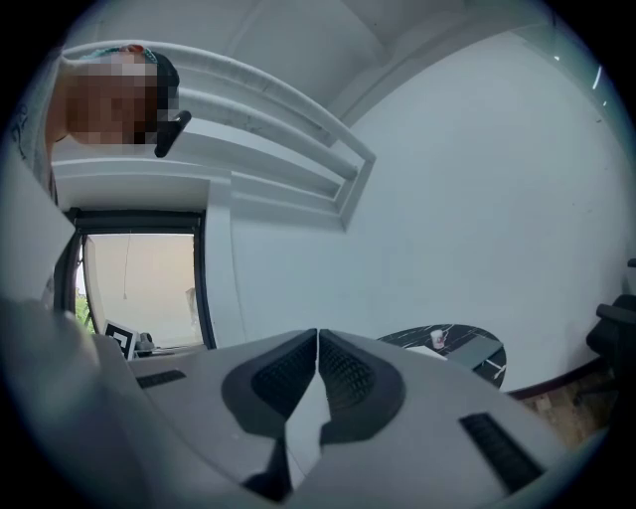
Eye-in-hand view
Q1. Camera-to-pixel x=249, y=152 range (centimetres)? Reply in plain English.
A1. The range from the camera to pixel x=249, y=152 is 77.2 cm.

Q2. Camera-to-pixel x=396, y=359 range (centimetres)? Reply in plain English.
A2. The range from the camera to pixel x=396, y=359 is 6.2 cm.

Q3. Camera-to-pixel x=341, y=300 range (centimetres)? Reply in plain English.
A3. The range from the camera to pixel x=341, y=300 is 98.2 cm.

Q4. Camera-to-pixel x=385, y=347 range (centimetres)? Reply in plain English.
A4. The range from the camera to pixel x=385, y=347 is 7.7 cm.

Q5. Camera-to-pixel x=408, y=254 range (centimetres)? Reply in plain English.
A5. The range from the camera to pixel x=408, y=254 is 91.3 cm.

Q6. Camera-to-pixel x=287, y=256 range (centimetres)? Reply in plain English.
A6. The range from the camera to pixel x=287, y=256 is 83.9 cm.

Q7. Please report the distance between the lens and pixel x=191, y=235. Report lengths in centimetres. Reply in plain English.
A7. Relative to the camera, pixel x=191, y=235 sits at a depth of 83.0 cm.

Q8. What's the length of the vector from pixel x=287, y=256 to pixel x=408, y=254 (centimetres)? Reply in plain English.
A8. The actual distance between pixel x=287, y=256 and pixel x=408, y=254 is close to 78.2 cm.

